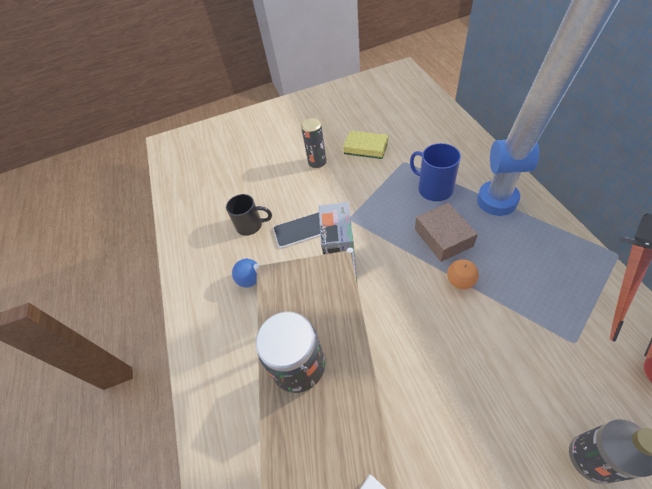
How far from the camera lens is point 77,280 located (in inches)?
84.44

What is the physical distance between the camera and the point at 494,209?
0.892 meters

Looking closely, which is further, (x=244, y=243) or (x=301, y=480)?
(x=244, y=243)

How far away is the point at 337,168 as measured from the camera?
1.070 m

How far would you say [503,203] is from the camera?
34.89 inches

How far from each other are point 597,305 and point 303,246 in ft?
2.056

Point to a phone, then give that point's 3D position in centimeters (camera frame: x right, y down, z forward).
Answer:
[297, 231], at (-7.0, -3.3, 94.2)

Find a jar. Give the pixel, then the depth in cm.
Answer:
[290, 351], 42.3 cm

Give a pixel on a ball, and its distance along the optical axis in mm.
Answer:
[244,273], 823 mm

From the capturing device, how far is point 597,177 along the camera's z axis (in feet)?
3.503

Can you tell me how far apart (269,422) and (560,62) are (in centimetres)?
66.2

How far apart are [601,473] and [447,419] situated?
0.219 metres

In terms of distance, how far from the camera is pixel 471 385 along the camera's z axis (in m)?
0.693

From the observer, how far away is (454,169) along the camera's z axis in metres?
0.882

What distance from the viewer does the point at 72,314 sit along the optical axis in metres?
2.017

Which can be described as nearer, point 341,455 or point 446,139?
point 341,455

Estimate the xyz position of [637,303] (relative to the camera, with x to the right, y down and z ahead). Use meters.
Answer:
(0.612, 0.116, 0.748)

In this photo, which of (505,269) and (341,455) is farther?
(505,269)

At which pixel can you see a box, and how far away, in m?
(445, 231), 0.842 m

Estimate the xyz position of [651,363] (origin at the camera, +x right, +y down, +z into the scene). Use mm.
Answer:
(549, 200, 642)

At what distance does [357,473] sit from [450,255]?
53.6cm
